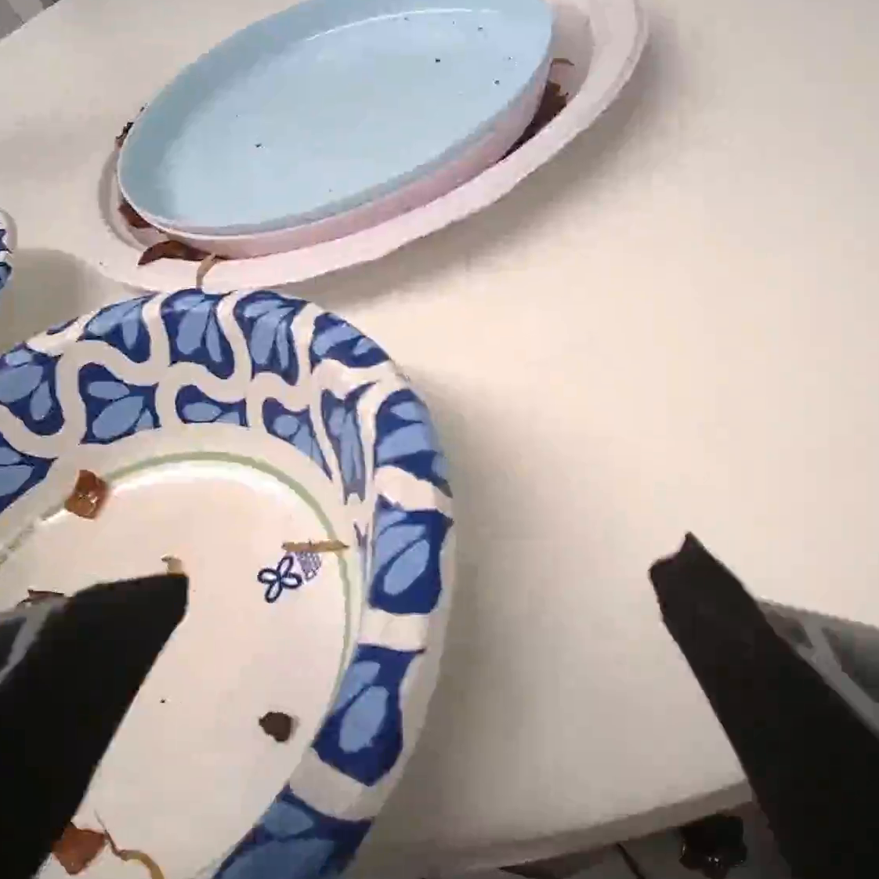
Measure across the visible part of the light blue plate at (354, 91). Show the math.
Actual size ≈ 18.4 cm
Opposite edges: (120, 185), (551, 18)
Size in the image = √((551 - 120)² + (185 - 18)²) = 462 px
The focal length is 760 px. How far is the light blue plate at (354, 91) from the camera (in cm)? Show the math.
Distance from the camera = focal length × actual size / size in the image = 760 × 18.4 / 462 = 30.3 cm
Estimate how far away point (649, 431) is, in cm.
18.9
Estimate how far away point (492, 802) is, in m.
0.14
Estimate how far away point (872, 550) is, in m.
0.15
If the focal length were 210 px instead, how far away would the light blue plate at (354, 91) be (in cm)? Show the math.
Distance from the camera = focal length × actual size / size in the image = 210 × 18.4 / 462 = 8.4 cm
